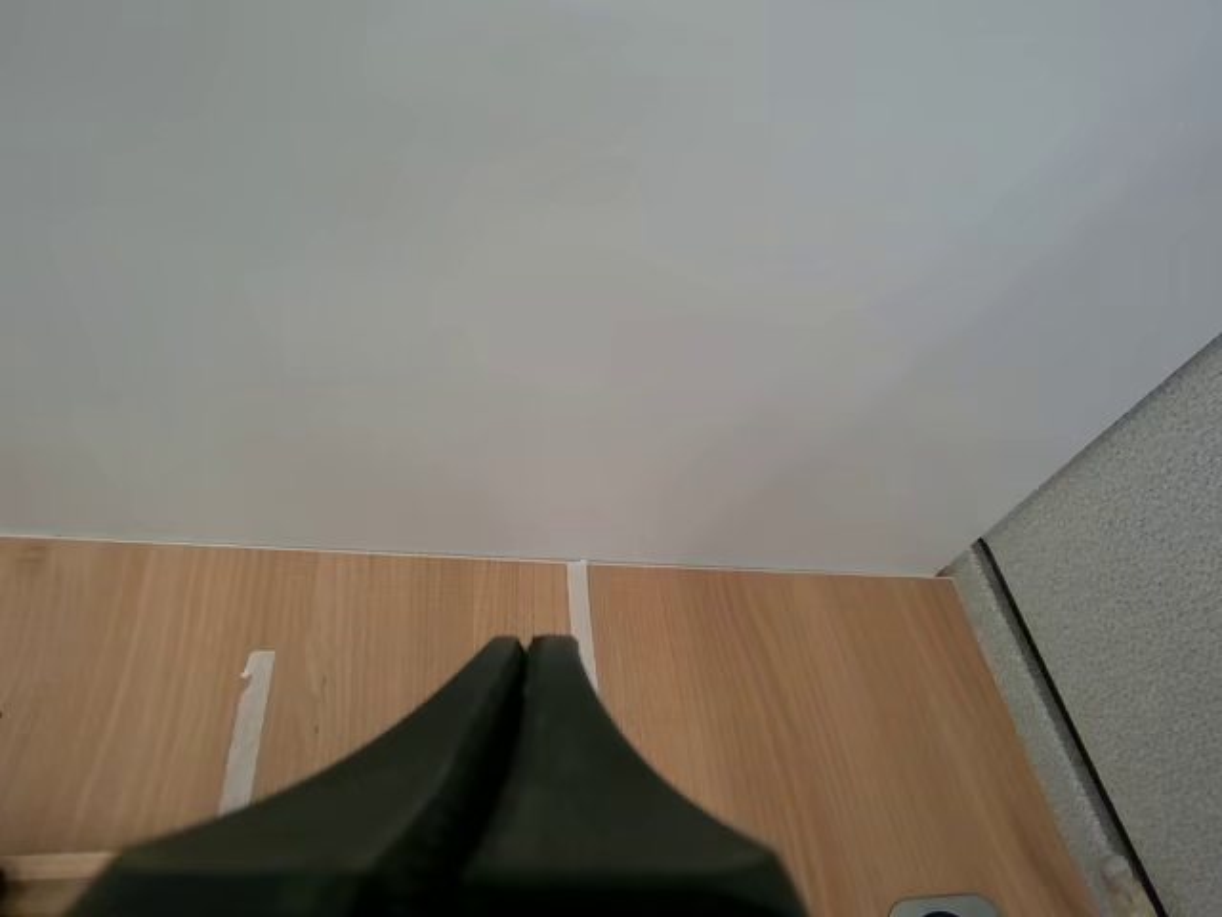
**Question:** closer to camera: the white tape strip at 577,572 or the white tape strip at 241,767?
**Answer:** The white tape strip at 241,767.

